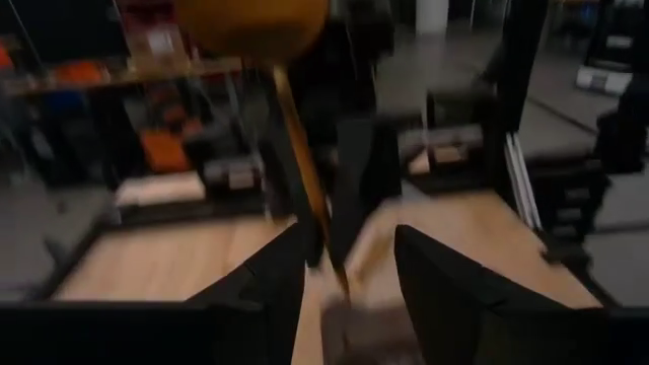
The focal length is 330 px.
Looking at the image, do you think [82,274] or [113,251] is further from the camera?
[113,251]

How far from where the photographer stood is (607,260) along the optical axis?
1414 mm

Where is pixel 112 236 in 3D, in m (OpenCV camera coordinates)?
(-0.388, 0.093, 0.589)

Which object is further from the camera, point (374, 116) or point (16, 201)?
point (16, 201)

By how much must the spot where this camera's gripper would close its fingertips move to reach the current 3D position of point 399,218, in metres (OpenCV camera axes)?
(0.113, 0.037, 0.449)

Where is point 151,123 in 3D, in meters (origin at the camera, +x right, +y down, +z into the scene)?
(-1.284, -0.456, 2.396)

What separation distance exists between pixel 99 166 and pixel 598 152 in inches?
114.60

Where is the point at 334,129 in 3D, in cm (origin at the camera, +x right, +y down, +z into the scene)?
(0.5, -3.3, 19.6)

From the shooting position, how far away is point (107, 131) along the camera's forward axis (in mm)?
2430

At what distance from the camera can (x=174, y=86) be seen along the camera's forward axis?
8.602 feet

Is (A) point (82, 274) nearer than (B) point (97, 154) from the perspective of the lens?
Yes

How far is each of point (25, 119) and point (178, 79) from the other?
3.785 feet

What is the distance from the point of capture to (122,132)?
257.1cm

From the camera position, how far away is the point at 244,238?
0.552 metres

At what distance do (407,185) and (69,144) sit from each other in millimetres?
2707

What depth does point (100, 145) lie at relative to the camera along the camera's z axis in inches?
93.59

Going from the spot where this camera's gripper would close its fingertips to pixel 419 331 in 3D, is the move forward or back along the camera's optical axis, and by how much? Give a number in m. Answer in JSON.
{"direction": "back", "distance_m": 0.022}

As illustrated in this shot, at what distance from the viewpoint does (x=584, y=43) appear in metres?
4.095

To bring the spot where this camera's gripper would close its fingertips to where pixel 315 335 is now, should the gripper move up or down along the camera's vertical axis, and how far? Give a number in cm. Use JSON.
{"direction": "down", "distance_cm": 15.9}

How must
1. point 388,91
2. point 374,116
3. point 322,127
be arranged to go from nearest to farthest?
point 374,116, point 322,127, point 388,91

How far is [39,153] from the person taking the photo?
2.410 metres

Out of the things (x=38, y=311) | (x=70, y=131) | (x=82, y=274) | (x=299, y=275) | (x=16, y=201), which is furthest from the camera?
(x=16, y=201)

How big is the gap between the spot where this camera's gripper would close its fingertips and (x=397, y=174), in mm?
89

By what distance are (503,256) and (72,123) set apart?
2.904 m

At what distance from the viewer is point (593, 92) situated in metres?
3.325

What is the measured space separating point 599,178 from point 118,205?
923 mm

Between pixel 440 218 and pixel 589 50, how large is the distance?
414.2 centimetres
